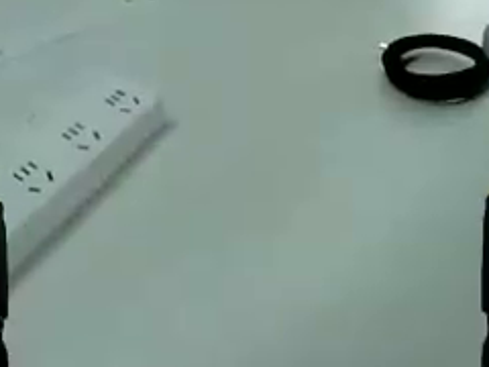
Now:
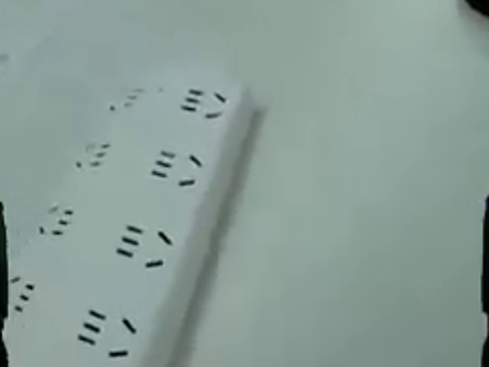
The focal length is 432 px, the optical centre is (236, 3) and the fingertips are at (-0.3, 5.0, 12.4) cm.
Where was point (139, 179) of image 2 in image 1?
[51, 136]
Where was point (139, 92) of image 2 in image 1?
[82, 86]
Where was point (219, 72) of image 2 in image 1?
[150, 87]
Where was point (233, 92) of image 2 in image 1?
[147, 99]
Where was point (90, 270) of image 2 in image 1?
out of view
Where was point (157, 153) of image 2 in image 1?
[72, 123]
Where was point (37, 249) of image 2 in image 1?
out of view
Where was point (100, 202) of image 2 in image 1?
[18, 145]
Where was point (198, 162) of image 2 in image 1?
[98, 137]
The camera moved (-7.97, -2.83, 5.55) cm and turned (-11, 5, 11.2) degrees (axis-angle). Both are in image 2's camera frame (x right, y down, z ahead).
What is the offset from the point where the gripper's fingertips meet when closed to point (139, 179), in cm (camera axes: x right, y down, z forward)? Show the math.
In image 1: (51, 136)
Lens distortion: too large to triangulate
Estimated depth ≈ 21.3 cm
Right of the camera ≈ -5.1 cm
Down from the camera ≈ 9.4 cm
From the fingertips = (right, down, depth) − fingertips = (-5.1, 9.4, 21.3) − (-0.3, 5.0, 12.4) = (-4.8, 4.4, 8.9) cm
Between the fingers? no
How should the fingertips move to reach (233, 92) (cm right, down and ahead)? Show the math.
In image 1: (147, 99)
Lens distortion: small
Without the rotation = (147, 99) rotated by (11, -5, -11.2) degrees = (122, 35)
Parallax in x = 122 − 233 = -111 px
Pixels from centre = 122 − 236 = -114 px
Depth = (focal length × move right − pixels from centre × move ahead) ÷ parallax = (432 × (-7.97) − (-114) × 5.55) ÷ (-111) = (-3443.04 − (-632.7)) ÷ (-111) = -2810.34 ÷ (-111) = 25.3 cm
Right of the camera = (x − centre x) × depth ÷ focal length = (233 − 236) × 25.3 ÷ 432 = -0.2 cm
Down from the camera = (y − centre y) × depth ÷ focal length = (92 − 3) × 25.3 ÷ 432 = 5.2 cm
From the fingertips = (right, down, depth) − fingertips = (-0.2, 5.2, 25.3) − (-0.3, 5.0, 12.4) = (0.1, 0.2, 12.9) cm
Between the fingers? no
